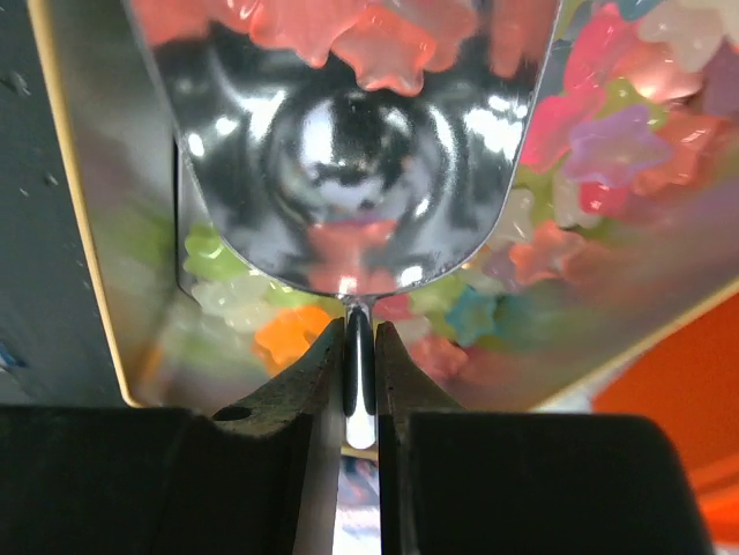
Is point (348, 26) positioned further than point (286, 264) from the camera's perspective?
No

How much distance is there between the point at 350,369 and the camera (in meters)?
0.116

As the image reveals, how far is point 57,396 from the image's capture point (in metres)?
0.265

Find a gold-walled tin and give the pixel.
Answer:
[127, 266]

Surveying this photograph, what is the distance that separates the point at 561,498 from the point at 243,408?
5.9cm

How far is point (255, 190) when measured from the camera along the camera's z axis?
3.73 inches

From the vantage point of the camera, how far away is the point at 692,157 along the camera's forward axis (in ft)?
0.365

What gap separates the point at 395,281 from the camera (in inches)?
4.24

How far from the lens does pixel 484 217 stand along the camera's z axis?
101 mm

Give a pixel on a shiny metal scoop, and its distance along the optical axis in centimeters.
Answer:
(346, 174), 9.2 centimeters

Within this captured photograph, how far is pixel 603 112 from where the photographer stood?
106 mm

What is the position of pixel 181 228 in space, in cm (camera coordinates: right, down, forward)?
(-6.3, -1.5, 14.5)

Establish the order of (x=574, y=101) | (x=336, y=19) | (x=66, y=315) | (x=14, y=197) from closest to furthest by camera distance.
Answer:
(x=336, y=19), (x=574, y=101), (x=14, y=197), (x=66, y=315)

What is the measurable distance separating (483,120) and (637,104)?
4.3 centimetres

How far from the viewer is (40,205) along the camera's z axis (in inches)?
5.74

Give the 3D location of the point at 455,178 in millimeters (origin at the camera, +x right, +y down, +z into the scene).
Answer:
(16, -20, 94)

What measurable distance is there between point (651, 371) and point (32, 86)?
0.232 metres

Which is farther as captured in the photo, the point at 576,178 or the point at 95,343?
the point at 95,343

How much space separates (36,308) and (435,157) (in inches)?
7.57
